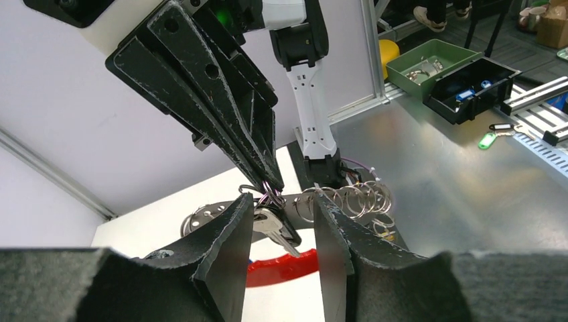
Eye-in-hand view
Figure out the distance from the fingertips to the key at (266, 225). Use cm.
3.7 centimeters.

